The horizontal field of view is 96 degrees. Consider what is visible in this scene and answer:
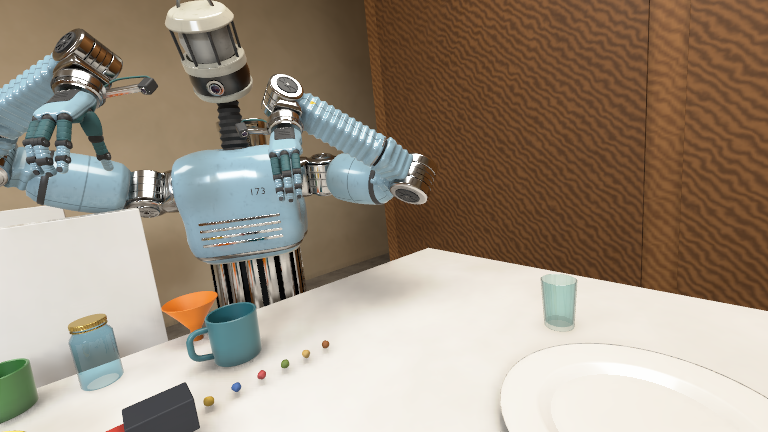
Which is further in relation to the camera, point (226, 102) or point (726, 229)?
point (726, 229)

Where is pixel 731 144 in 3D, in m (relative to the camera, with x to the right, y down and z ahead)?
(1.109, -0.228, 1.109)

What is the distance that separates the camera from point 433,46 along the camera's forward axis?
191.3cm

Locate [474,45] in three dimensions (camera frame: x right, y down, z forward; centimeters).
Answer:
(44.9, -84.6, 172.5)

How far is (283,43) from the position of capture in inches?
117.01

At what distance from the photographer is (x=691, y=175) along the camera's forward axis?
119.7 cm

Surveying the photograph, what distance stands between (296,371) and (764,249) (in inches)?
57.10

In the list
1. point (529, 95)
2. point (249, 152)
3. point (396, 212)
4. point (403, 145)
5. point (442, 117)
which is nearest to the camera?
point (249, 152)

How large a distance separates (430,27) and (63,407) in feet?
6.72

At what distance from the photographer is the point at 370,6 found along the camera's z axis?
7.363 feet

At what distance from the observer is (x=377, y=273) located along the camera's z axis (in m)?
1.03

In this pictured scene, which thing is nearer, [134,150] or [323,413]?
[323,413]

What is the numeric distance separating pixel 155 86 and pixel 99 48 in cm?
9.1

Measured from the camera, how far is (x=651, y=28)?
3.982ft

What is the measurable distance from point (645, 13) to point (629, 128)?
15.28 inches

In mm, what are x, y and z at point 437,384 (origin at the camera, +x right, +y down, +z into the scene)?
(80, 251, 519)

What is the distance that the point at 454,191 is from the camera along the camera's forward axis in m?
1.99

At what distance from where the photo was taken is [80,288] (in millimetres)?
720

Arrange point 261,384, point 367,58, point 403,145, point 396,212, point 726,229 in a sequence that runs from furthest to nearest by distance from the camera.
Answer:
point 367,58, point 396,212, point 403,145, point 726,229, point 261,384

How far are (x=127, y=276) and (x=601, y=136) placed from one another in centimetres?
162.0

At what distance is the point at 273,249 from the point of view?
88.1 centimetres

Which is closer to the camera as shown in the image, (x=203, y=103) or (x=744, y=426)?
(x=744, y=426)

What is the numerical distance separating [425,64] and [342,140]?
150.2 centimetres
